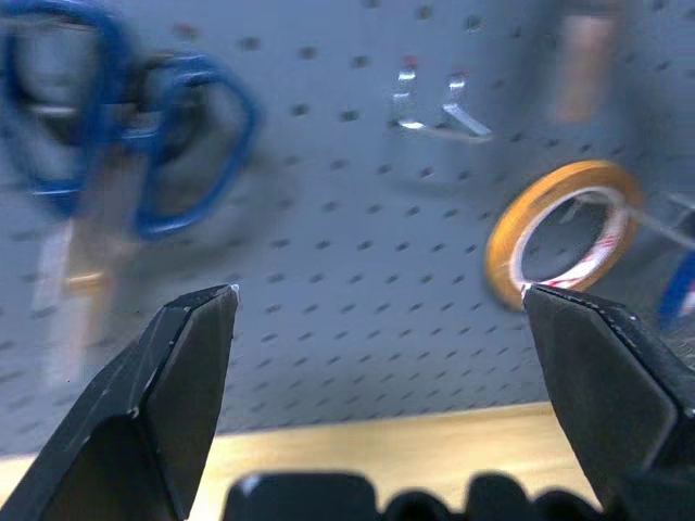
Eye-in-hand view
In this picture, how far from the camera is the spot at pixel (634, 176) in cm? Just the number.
26.6
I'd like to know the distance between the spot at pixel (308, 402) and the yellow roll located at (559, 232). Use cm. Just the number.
21.3
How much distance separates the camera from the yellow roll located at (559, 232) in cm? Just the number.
27.7
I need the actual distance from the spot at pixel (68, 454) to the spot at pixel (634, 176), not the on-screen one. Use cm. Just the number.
31.4
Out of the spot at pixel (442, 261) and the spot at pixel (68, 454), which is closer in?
spot at pixel (68, 454)
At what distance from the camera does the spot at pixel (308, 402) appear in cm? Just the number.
32.2
